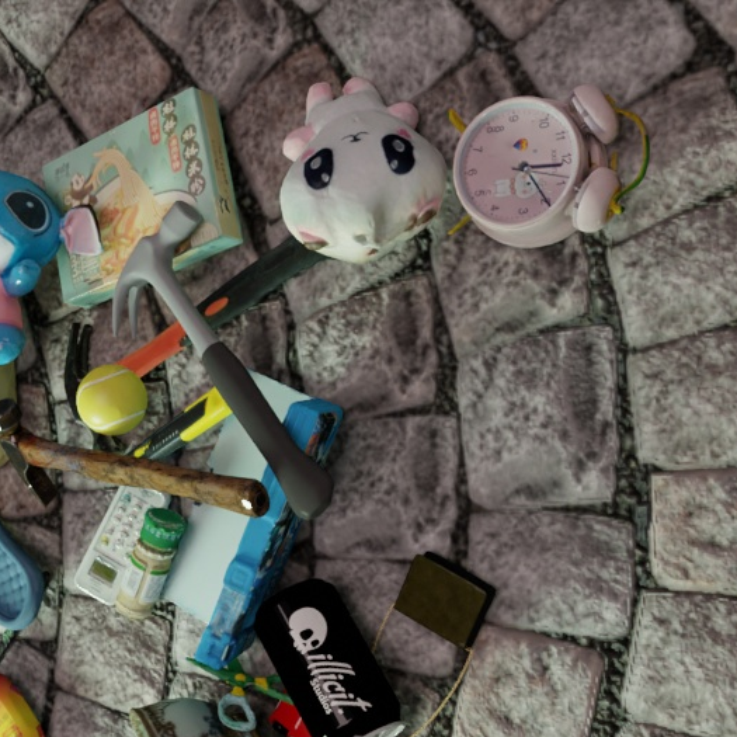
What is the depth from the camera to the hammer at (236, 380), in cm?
109.1
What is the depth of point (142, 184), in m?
1.18
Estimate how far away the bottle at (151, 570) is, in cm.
122.1
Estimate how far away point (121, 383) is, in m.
1.18
